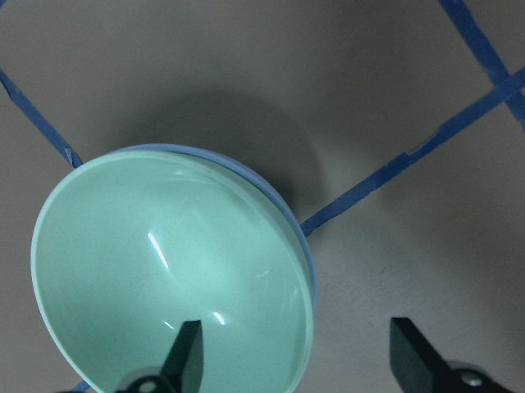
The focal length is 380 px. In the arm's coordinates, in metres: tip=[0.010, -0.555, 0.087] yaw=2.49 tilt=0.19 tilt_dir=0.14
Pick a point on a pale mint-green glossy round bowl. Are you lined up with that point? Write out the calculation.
Pale mint-green glossy round bowl: at (153, 241)
Spot straight below the gripper: (303, 246)
Offset right in the picture ≈ -0.100 m
Offset up in the picture ≈ 0.006 m
Picture right, in the arm's axes = (cos(yaw), sin(yaw)) = (cos(2.49), sin(2.49)) = (-0.795, 0.606)
Picture up, in the arm's axes = (-sin(yaw), cos(yaw)) = (-0.606, -0.795)
Move = offset right * picture right + offset up * picture up = -0.100 * (-0.795, 0.606) + 0.006 * (-0.606, -0.795) = (0.076, -0.065) m
New position = tip + move = (0.010, -0.555) + (0.076, -0.065) = (0.086, -0.620) m
Distance to move = sqrt(0.076^2 + (-0.065)^2) = 0.100 m
Lined up (within 0.02 m)? 0.100 >= 0.02, so no
